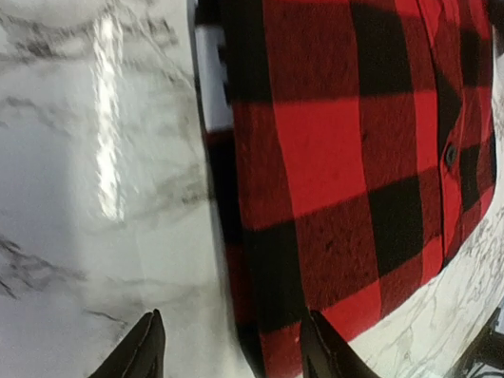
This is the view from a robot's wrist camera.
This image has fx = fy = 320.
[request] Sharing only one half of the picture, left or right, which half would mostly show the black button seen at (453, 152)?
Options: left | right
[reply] right
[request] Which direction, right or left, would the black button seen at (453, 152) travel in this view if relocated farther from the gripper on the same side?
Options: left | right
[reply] right
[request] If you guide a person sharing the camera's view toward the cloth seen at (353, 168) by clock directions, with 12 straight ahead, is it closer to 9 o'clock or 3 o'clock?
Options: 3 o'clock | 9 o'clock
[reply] 3 o'clock
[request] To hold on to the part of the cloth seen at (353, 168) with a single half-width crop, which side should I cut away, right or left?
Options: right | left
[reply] left
